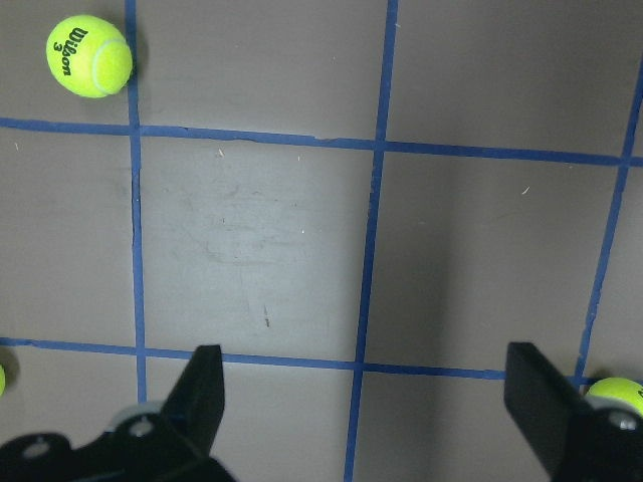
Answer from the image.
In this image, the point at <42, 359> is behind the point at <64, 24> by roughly 13.2 centimeters.
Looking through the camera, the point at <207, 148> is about 45.7 centimeters away.
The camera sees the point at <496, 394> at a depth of 51.7 centimeters.
